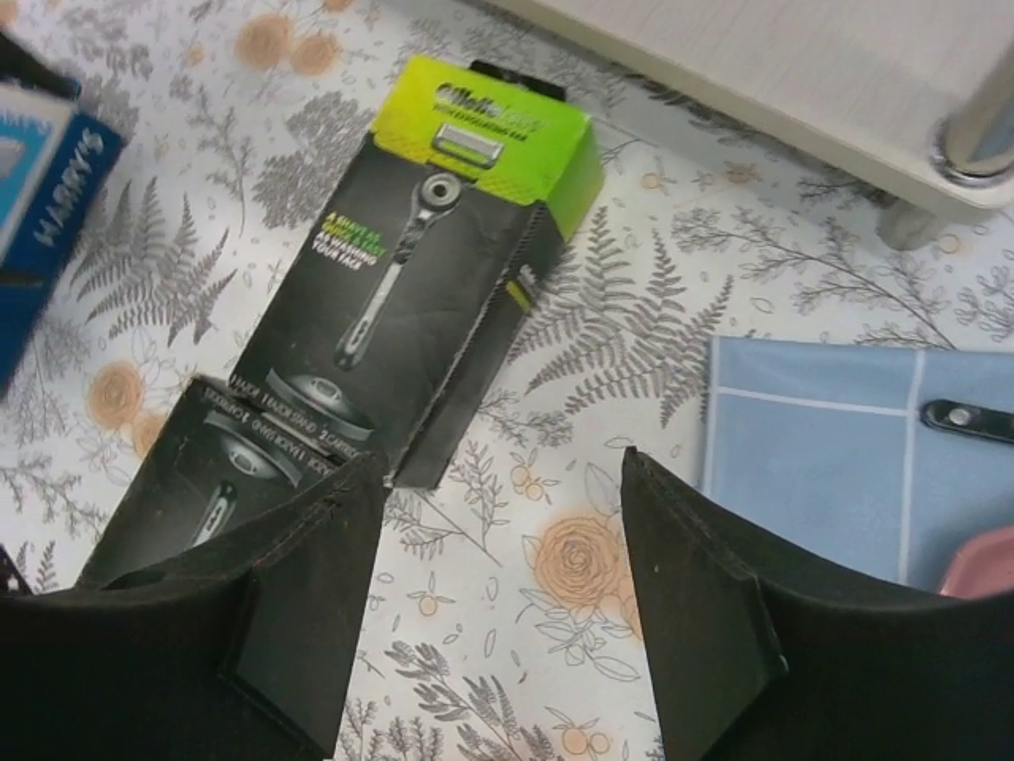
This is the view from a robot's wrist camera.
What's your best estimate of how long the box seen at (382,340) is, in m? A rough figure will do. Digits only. 0.18
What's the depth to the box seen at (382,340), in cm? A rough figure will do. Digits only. 27
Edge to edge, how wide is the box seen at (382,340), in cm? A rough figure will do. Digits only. 10
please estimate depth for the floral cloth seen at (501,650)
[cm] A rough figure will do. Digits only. 29
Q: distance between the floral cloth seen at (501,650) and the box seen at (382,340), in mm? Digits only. 153
